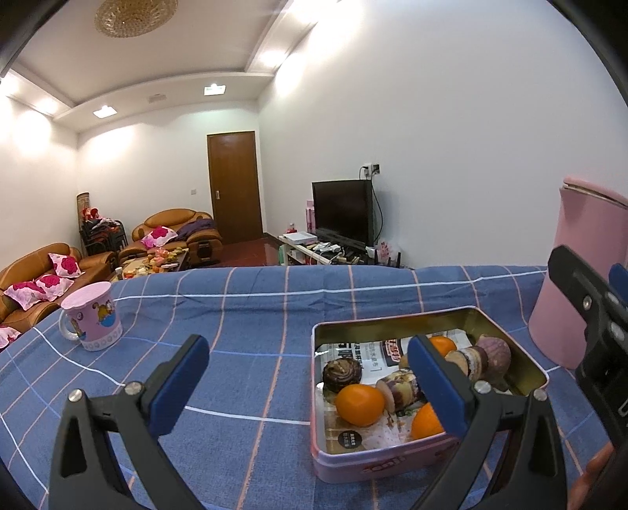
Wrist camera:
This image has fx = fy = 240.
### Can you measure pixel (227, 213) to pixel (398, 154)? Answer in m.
About 3.47 m

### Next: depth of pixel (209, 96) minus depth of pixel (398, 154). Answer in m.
About 1.85 m

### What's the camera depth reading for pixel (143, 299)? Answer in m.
About 0.35 m

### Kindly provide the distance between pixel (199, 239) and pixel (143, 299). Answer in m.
About 2.95 m

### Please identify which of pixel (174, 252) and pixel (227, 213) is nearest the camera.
Pixel (174, 252)

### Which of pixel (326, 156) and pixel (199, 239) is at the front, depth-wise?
Pixel (326, 156)

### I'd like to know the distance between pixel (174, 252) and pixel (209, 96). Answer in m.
About 3.10 m

